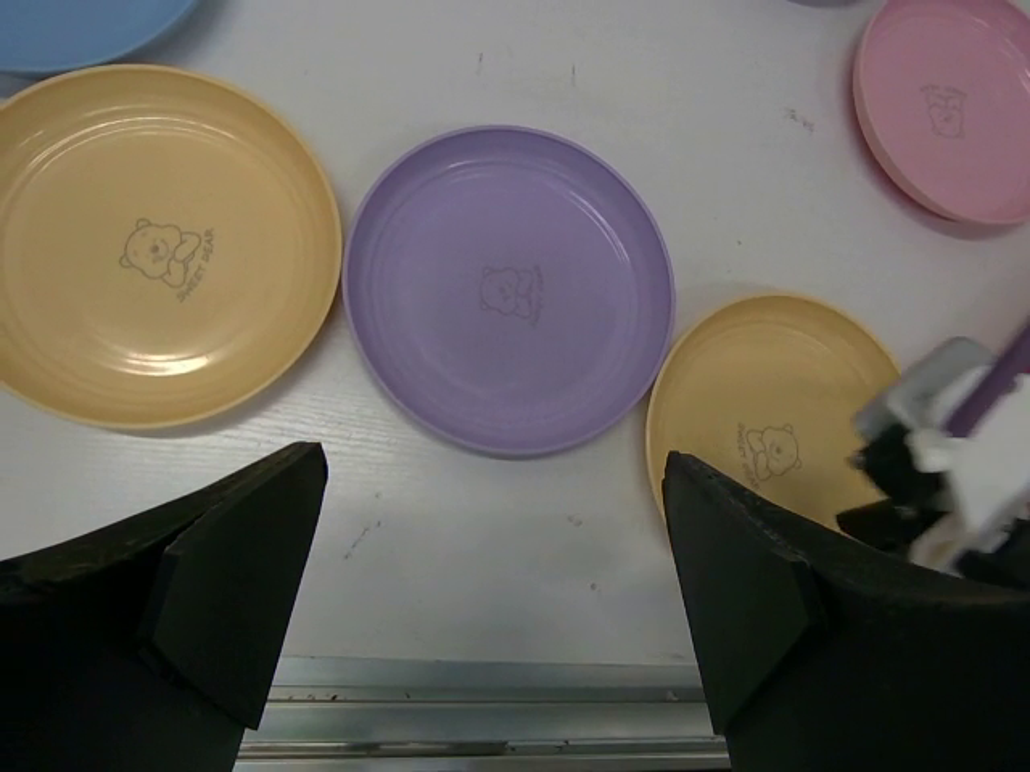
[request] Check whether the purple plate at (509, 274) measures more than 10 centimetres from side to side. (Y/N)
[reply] Y
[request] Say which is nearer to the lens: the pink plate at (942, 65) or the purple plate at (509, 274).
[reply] The purple plate
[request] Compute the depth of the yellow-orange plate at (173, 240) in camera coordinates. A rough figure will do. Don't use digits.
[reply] Thirty-five centimetres
